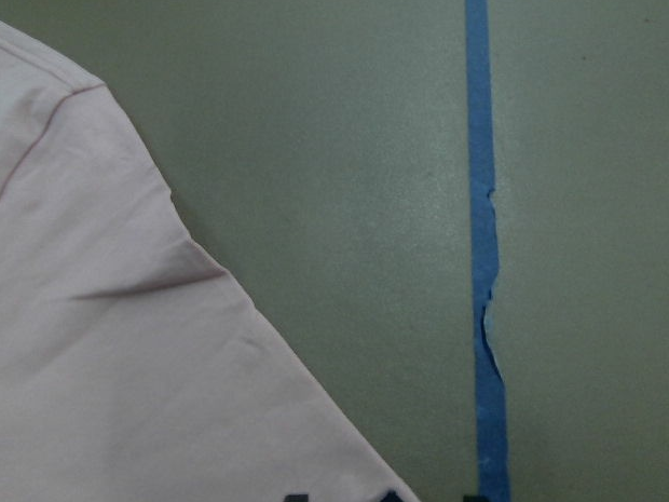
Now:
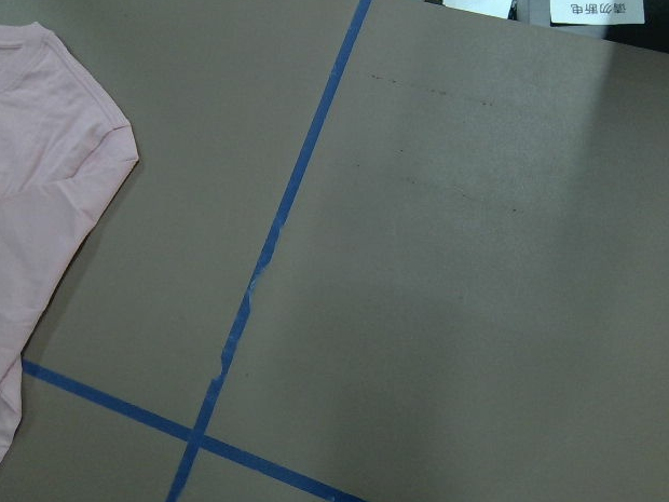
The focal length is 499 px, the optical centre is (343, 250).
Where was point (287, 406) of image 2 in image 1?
out of view
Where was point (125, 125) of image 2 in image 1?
[95, 86]
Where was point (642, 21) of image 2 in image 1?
out of view
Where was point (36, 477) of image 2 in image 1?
out of view
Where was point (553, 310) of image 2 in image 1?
out of view
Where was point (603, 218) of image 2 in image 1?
out of view
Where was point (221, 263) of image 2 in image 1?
[393, 301]
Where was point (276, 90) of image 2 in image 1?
out of view
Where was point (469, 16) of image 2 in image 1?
out of view
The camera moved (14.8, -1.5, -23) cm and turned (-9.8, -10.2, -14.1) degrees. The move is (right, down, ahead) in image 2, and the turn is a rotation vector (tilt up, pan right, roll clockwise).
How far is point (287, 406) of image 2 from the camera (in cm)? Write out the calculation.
Same point in image 1: out of view, so can't triangulate
Estimated depth ~ 37.7 cm
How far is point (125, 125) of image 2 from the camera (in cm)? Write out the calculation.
Same point in image 1: (95, 86)
Lens distortion: small
Without the rotation = (95, 86) rotated by (9.8, 10.2, 14.1) degrees = (239, -48)
Parallax in y = -48 - 125 = -173 px
Pixels from centre = -48 - 250 = -298 px
Depth = (focal length * move down - pixels from centre * move ahead) / parallax = (499 * (-1.5) - (-298) * (-23)) / (-173) = (-748.5 - 6854) / (-173) = -7602.5 / (-173) = 43.9 cm
